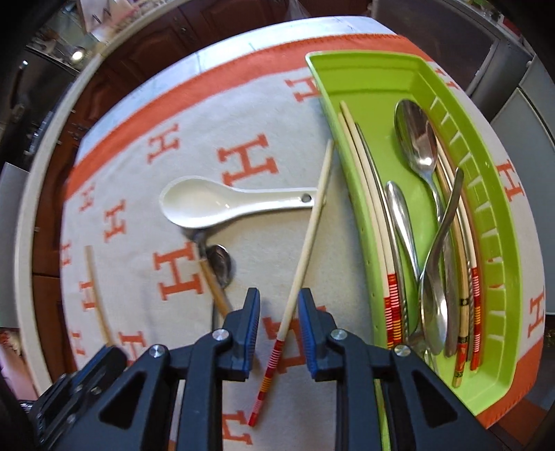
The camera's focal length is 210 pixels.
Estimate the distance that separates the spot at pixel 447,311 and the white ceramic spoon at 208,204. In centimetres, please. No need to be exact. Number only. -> 19
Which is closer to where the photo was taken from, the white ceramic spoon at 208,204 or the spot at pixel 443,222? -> spot at pixel 443,222
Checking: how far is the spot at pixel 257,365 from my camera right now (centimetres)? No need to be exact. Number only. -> 14
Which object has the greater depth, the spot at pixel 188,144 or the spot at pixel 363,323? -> spot at pixel 188,144
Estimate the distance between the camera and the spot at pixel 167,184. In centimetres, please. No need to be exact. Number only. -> 18
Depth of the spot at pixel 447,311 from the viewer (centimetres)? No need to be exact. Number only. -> 11
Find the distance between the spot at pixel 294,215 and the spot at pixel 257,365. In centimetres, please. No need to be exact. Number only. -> 11
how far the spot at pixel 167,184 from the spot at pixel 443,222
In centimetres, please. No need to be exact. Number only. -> 24
